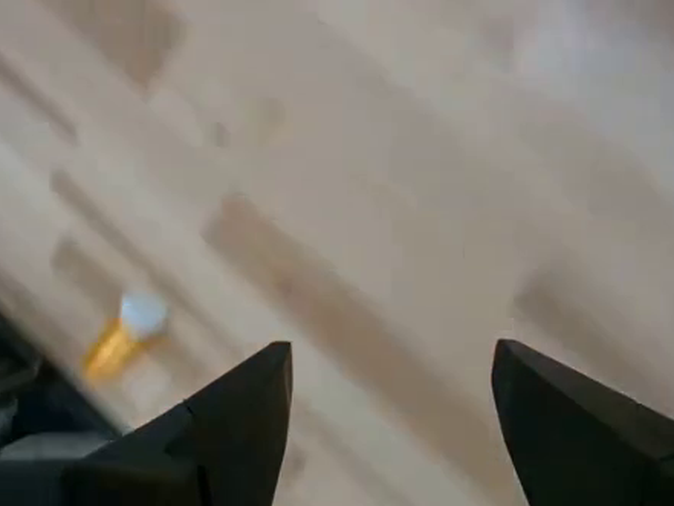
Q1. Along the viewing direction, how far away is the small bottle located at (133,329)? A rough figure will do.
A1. 30 centimeters

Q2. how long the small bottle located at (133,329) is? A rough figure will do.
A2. 6 centimeters

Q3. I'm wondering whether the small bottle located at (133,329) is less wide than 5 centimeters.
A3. Yes

